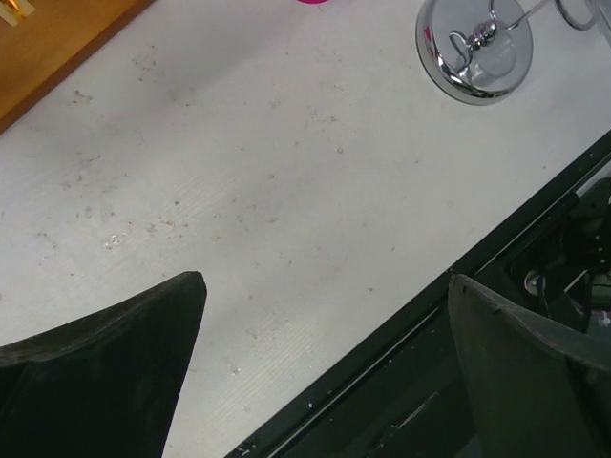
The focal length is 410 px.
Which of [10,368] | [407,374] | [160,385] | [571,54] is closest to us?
[10,368]

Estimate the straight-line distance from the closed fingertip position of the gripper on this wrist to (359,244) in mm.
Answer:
291

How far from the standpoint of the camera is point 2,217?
37.7cm

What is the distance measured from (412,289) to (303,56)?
27.5 centimetres

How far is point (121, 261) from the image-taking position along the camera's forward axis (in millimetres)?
392

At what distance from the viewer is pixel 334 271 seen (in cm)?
42.9

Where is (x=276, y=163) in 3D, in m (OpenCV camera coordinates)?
(-0.029, -0.066, 0.426)

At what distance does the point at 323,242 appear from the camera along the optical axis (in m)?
0.429

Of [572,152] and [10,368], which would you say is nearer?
[10,368]

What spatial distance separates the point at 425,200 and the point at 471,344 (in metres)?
0.352

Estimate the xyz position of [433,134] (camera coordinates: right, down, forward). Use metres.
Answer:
(0.147, -0.108, 0.461)

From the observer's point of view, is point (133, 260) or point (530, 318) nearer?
point (530, 318)

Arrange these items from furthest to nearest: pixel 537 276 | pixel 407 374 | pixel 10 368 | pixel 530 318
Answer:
pixel 537 276, pixel 407 374, pixel 530 318, pixel 10 368

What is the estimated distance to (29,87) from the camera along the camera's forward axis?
372mm

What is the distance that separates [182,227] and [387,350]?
24.4 cm

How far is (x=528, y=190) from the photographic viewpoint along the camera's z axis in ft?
1.574

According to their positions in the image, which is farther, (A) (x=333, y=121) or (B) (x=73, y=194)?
(A) (x=333, y=121)

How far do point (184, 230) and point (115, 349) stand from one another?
1.046 ft

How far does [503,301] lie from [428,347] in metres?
0.360

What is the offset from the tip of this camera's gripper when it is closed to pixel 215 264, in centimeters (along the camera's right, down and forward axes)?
(-9.4, 1.6, 25.8)

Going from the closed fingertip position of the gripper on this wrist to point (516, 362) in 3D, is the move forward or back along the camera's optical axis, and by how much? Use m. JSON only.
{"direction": "back", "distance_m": 0.062}

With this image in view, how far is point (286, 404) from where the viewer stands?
1.349ft

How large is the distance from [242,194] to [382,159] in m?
0.155

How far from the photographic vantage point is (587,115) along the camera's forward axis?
50.4cm

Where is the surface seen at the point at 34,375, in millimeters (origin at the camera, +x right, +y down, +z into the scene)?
(-45, 24, 71)

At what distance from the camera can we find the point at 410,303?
0.443m

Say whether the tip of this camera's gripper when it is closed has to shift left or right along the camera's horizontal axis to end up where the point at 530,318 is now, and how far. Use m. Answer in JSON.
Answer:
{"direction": "right", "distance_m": 0.047}
